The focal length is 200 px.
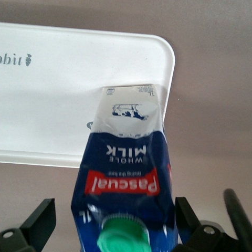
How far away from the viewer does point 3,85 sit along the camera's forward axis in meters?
0.29

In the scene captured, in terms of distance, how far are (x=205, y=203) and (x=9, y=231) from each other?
1.294 ft

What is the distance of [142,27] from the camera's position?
0.820 ft

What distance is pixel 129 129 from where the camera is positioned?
0.19 metres

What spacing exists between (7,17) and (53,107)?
0.12m

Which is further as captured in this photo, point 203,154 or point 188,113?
point 203,154

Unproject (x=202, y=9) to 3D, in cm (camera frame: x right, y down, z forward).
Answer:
(9.1, -13.9, 23.9)

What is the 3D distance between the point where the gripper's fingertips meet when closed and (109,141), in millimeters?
49

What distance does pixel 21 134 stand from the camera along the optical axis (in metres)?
0.33

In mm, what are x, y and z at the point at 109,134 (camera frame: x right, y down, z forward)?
(-14, 8, 185)

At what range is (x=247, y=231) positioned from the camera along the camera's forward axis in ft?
0.32

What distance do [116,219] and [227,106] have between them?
0.26 meters

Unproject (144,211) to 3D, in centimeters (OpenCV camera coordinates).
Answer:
(1.1, 5.2, 12.4)

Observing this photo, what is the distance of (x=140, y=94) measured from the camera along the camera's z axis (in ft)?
0.83

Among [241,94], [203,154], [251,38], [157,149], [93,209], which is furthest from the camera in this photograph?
[203,154]

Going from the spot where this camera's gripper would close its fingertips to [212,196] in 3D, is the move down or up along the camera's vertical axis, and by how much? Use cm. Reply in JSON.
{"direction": "down", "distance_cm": 8.3}

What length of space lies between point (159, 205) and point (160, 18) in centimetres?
21.7

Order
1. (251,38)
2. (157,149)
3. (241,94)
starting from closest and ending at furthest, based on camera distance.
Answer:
(157,149) → (251,38) → (241,94)

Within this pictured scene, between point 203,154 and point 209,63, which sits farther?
point 203,154

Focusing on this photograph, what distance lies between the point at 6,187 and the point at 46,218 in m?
0.32

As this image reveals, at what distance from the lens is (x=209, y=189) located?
39.2 cm

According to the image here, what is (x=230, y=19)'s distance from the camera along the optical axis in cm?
24.4

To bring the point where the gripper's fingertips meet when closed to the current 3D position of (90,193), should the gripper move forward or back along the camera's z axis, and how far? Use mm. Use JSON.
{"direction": "back", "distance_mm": 31}

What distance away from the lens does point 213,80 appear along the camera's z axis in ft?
0.93

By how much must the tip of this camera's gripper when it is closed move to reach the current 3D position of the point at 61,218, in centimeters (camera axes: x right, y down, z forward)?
(-13.2, 14.1, 27.8)

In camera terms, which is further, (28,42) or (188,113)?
(188,113)

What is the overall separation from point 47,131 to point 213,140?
0.890 feet
